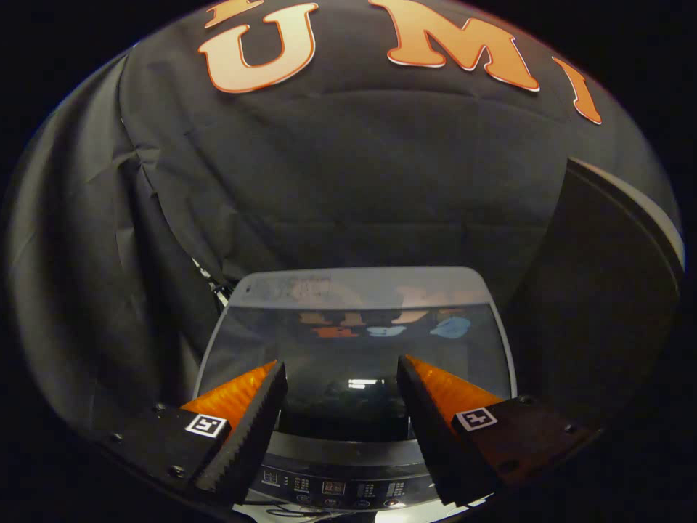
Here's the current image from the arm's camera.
| the top-loading washing machine at <245, 290> camera distance (m) | 0.32 |
| the spot at pixel <298, 100> camera distance (m) | 0.37 |
| the spot at pixel <392, 136> camera distance (m) | 0.42 |
| the spot at pixel <317, 301> camera distance (m) | 0.29 |
| the spot at pixel <180, 159> camera distance (m) | 0.45 |
| the spot at pixel <169, 180> camera distance (m) | 0.45 |
